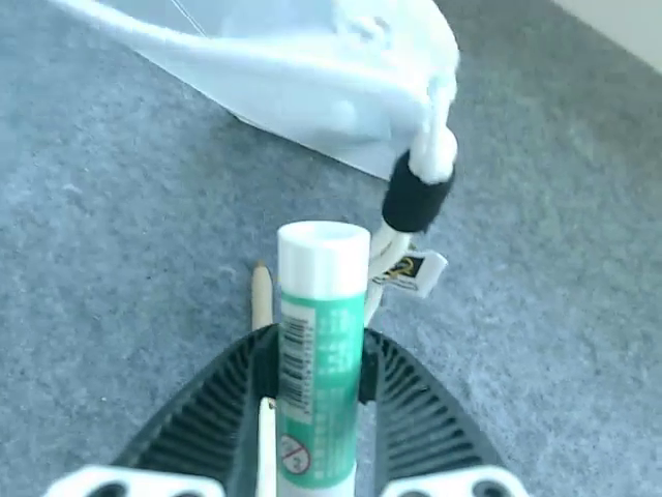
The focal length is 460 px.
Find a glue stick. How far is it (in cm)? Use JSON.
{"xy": [323, 254], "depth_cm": 10.4}
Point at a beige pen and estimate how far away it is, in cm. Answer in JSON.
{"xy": [261, 285], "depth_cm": 25.4}
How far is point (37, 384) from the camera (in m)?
0.22
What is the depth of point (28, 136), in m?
0.28
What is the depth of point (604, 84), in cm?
36.9
